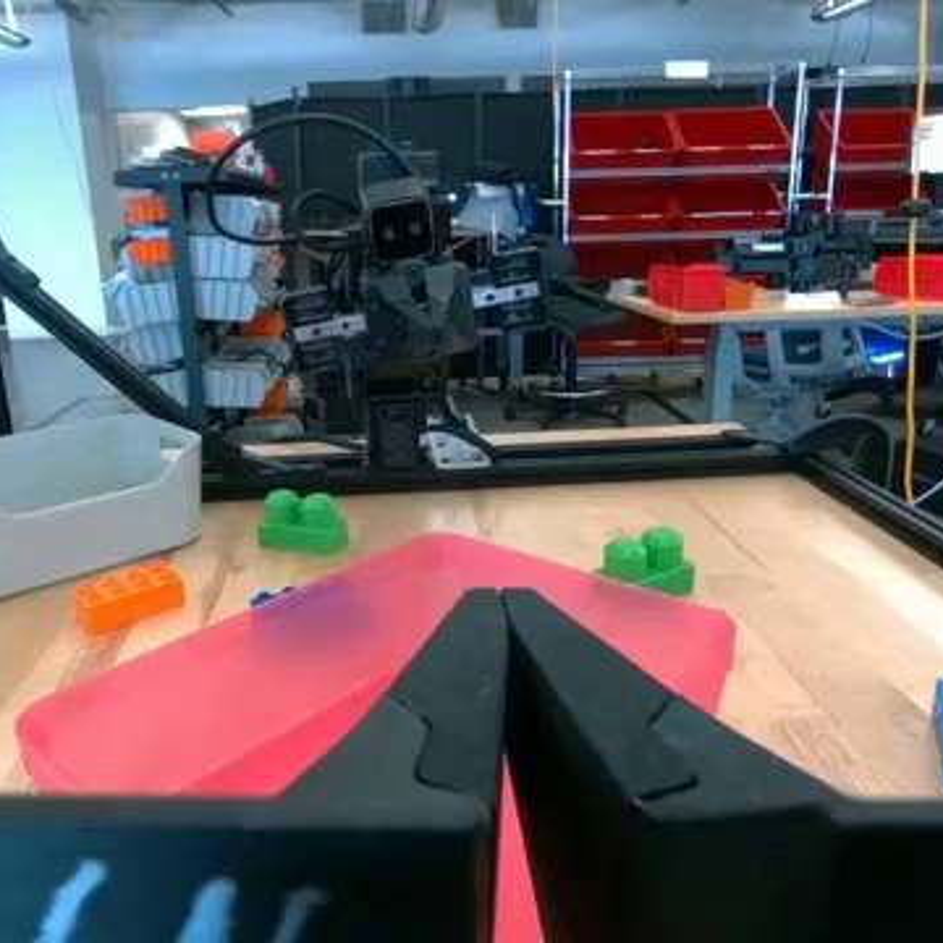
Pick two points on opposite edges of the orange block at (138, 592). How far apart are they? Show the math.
Real size ≈ 6.7 cm
Edges: (74, 612), (182, 580)
Size in pixels = √((182 - 74)² + (612 - 580)²) = 113 px
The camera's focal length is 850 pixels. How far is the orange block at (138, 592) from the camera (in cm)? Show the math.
Depth = focal length × real size / size in pixels = 850 × 6.7 / 113 = 50.4 cm
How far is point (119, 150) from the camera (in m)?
4.712
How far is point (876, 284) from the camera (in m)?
2.549
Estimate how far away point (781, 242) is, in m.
2.652
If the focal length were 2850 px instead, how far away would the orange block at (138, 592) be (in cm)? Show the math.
Depth = focal length × real size / size in pixels = 2850 × 6.7 / 113 = 169.0 cm
